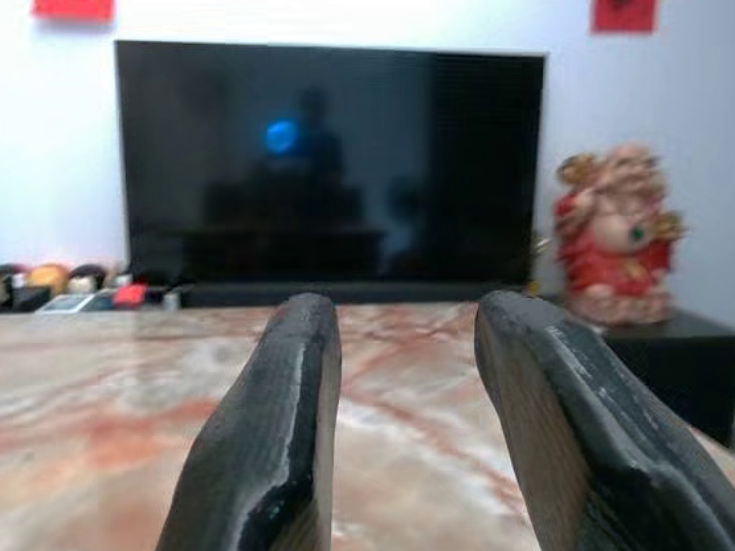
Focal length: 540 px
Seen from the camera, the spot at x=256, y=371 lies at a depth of 7.3 centimetres.
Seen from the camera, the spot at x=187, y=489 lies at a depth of 6.0 centimetres.
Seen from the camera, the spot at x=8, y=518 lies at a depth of 31.9 centimetres.
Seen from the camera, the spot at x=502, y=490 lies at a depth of 35.7 centimetres.
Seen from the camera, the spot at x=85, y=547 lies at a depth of 29.5 centimetres.
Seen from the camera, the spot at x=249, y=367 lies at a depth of 7.5 centimetres.
